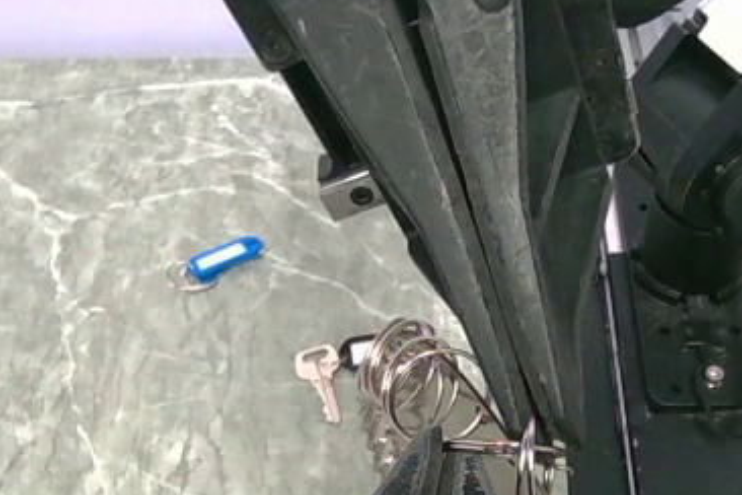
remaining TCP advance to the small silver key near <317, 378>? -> 195 millimetres.
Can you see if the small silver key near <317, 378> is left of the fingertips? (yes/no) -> Yes.
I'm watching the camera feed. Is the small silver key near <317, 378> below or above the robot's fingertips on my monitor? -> Above.
